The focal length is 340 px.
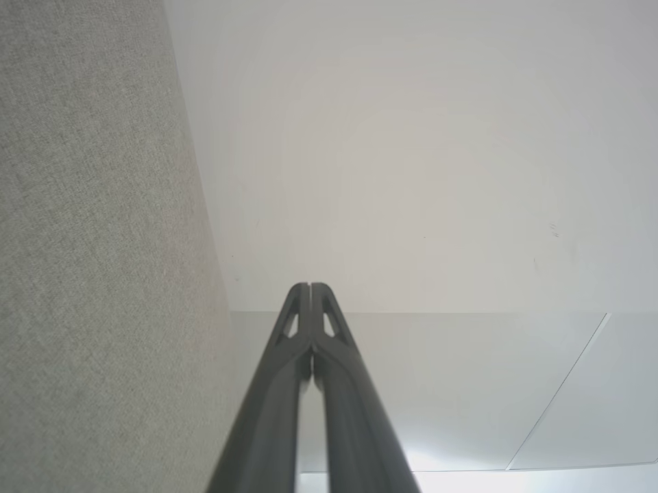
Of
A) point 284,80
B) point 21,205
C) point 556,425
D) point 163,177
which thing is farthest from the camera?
point 556,425

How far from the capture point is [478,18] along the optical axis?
50.5cm

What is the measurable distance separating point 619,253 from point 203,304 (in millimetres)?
792

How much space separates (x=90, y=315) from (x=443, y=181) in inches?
23.20

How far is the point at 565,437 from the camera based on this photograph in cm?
99.3

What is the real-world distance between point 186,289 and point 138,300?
0.306ft

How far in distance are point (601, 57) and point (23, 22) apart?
69.8cm

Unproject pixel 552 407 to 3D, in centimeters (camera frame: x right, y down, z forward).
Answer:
(62.2, 44.7, 91.9)

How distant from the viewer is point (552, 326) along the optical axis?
785mm

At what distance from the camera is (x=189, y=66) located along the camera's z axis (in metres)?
0.530

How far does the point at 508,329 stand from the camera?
31.32 inches

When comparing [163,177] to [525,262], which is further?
[525,262]

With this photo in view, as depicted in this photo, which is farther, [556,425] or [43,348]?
[556,425]

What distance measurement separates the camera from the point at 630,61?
51.8cm

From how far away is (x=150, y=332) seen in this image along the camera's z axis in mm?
249

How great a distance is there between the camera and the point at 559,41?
517 mm

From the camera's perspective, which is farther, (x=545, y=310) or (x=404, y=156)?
(x=545, y=310)

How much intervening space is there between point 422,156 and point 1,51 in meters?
0.573

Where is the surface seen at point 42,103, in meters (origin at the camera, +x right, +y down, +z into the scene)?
(-0.139, -0.070, 0.156)

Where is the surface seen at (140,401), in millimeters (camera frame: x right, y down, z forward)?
(-136, 112, 230)

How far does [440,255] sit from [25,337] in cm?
67.5

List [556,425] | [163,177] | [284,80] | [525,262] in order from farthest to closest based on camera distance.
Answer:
1. [556,425]
2. [525,262]
3. [284,80]
4. [163,177]

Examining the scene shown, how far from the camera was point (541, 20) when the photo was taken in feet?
1.654
